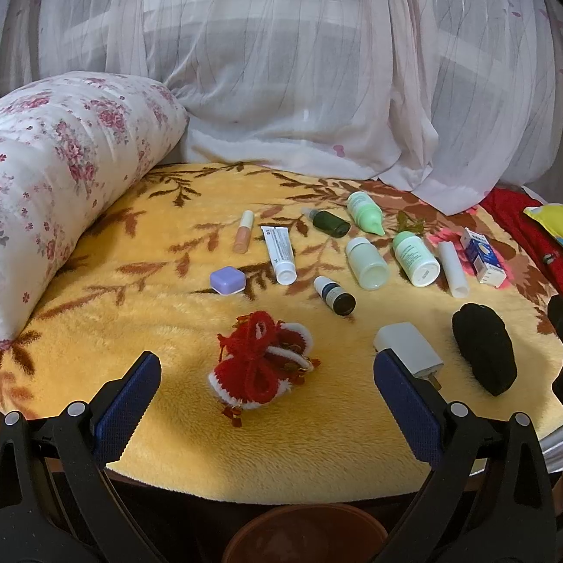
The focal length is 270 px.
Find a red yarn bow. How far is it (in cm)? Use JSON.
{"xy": [263, 368], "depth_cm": 15.1}
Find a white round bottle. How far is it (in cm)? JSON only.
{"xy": [367, 263], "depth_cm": 29.3}
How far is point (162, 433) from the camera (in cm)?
14.7
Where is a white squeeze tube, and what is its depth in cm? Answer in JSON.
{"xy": [280, 255], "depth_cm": 30.9}
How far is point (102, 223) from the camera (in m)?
0.38
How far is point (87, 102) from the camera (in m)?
0.25
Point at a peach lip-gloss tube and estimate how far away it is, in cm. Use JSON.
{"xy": [244, 231], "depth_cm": 34.4}
